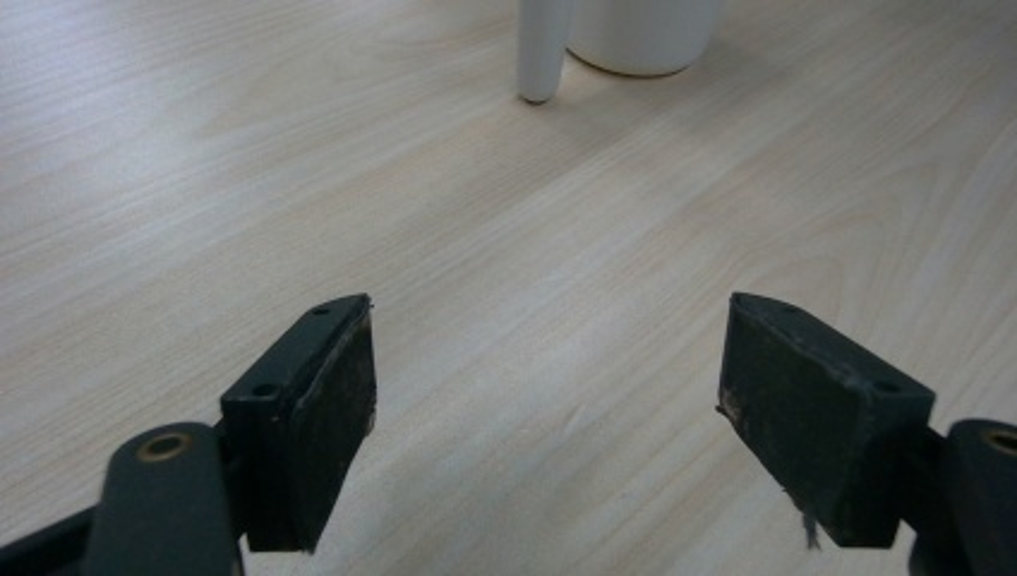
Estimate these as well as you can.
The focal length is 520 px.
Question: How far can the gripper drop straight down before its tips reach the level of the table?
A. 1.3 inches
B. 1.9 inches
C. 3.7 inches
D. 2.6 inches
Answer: A

